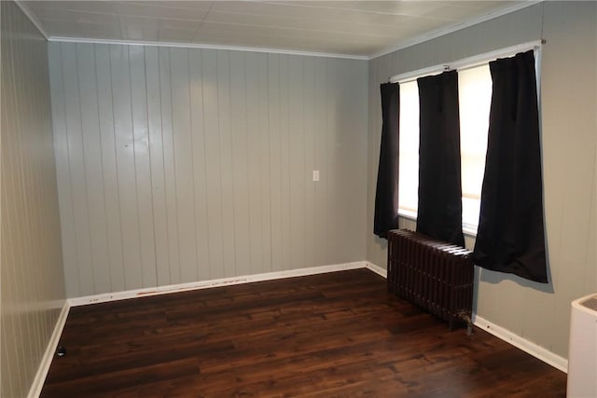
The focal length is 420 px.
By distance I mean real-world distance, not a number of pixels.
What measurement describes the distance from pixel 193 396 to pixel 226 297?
1598mm

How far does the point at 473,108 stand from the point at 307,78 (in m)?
1.82

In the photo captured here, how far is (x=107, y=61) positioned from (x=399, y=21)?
2581 mm

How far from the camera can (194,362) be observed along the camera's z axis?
2.94 metres

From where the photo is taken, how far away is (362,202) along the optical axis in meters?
4.95

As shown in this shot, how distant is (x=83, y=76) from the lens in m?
3.78

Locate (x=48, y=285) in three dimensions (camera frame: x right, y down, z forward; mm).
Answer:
(-1891, 658, 3207)

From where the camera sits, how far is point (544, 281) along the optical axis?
280cm

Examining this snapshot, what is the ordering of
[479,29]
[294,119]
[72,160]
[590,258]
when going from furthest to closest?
[294,119] → [72,160] → [479,29] → [590,258]

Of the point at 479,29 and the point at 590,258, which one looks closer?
the point at 590,258

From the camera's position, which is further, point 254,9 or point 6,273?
point 254,9

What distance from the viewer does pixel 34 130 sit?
119 inches

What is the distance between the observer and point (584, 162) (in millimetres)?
2574

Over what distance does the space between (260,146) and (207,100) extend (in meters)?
0.71

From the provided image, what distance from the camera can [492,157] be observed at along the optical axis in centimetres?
307

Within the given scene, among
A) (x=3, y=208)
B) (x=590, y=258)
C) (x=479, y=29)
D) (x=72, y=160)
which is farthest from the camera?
(x=72, y=160)

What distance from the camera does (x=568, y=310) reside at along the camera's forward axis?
2.73m

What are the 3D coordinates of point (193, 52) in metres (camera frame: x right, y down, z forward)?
(-1.01, -1.41, 4.08)

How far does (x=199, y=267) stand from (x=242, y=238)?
529 millimetres

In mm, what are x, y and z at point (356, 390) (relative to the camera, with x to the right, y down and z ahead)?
(358, 1176, 2602)

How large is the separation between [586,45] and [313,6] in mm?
1716

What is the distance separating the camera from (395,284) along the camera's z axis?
4043mm

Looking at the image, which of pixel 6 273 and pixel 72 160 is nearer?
pixel 6 273
